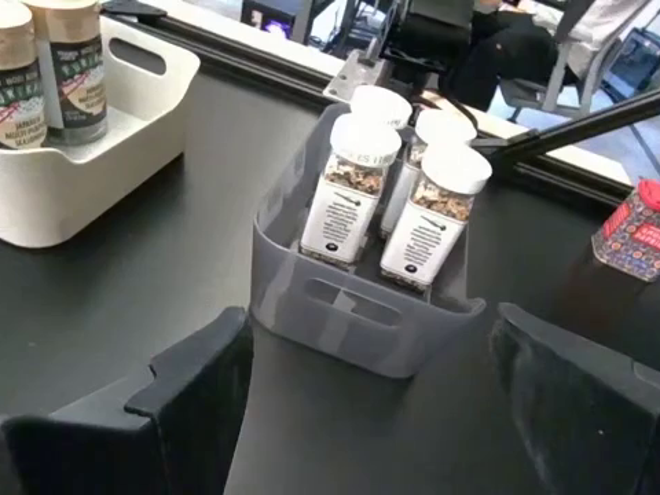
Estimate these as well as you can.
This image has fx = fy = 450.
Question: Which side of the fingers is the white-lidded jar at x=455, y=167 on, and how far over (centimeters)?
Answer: right by 7.1 cm

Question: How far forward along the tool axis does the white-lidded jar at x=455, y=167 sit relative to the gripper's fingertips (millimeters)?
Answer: 195 mm

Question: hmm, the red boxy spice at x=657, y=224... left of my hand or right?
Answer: right

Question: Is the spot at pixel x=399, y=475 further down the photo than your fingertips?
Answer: yes

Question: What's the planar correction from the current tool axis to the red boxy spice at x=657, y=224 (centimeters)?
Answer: right by 30.1 cm / down by 6.4 cm

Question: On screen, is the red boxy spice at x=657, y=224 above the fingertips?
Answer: yes

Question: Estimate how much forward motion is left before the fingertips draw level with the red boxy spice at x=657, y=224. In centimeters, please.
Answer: 30.7 cm

